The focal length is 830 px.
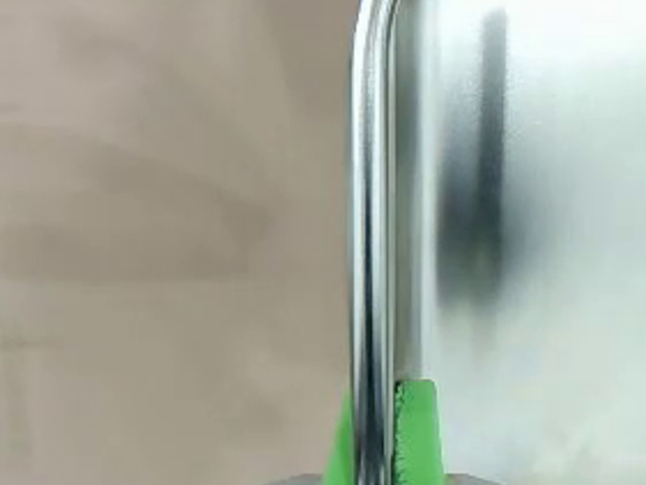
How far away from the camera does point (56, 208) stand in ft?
1.221

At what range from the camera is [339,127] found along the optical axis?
1.182 feet

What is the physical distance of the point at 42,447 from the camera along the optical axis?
16.00 inches

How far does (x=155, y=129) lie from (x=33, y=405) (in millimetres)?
156

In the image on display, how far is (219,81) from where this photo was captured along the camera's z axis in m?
0.356

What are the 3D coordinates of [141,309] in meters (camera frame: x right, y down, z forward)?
(-0.085, 0.032, 0.385)

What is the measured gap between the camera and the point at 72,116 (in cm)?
36.1

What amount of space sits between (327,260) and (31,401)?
0.550 ft

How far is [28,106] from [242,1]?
10.9 cm

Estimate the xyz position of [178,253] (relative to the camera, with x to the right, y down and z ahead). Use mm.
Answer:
(-66, 5, 377)

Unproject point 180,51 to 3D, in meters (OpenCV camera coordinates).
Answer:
(-0.062, -0.082, 0.352)

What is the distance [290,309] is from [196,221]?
0.059m

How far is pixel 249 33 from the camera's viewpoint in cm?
35.0

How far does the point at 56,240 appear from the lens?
1.236ft

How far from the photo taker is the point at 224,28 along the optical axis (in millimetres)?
349

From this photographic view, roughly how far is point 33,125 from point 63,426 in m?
0.151

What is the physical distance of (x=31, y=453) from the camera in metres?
0.408
